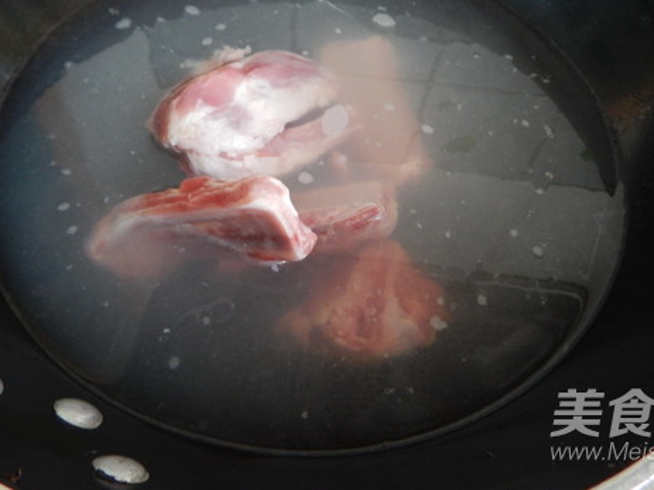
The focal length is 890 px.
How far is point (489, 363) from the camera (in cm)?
31.3
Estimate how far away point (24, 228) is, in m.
0.332
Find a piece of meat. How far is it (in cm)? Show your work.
Position in the image: (202, 225)
Endpoints: (89, 239), (295, 213)
Apparent size = √((295 - 89)² + (239 - 213)²) = 208 px
True size ≈ 7.5 cm
Depth = focal length × true size / apparent size = 890 × 7.5 / 208 = 32.1 cm
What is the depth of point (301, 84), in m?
0.365
